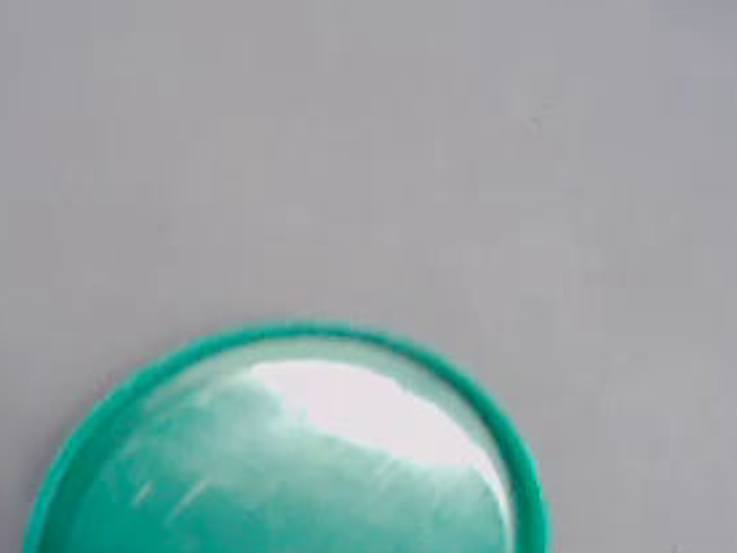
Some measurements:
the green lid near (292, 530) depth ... 111 millimetres.
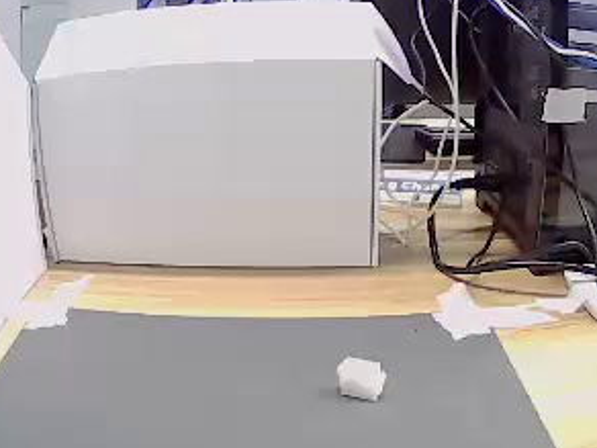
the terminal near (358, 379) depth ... 355 millimetres.
